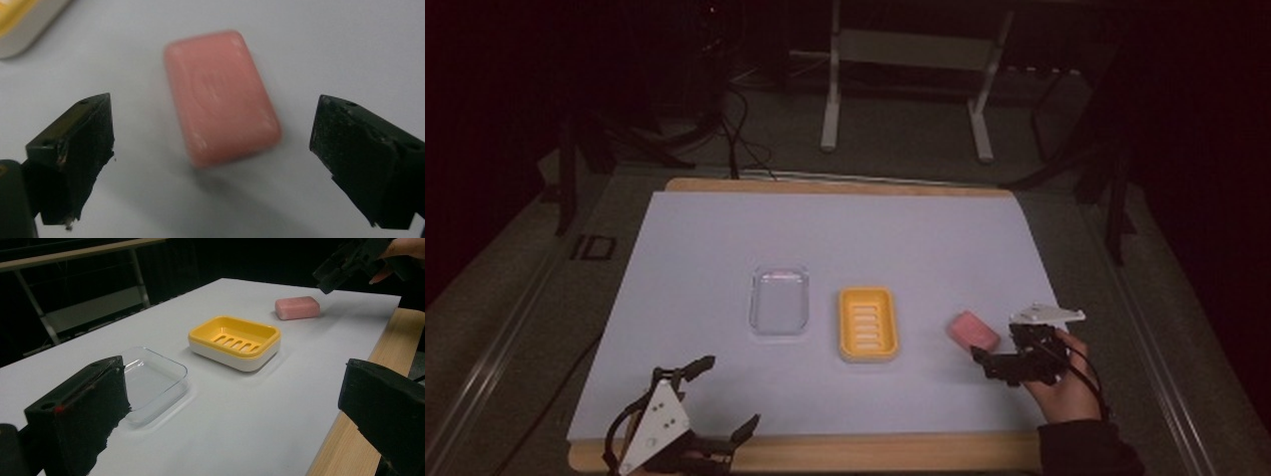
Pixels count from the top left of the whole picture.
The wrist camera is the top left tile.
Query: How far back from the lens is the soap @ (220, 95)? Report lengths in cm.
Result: 14.3 centimeters
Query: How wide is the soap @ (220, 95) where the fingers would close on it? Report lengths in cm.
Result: 5.2 centimeters
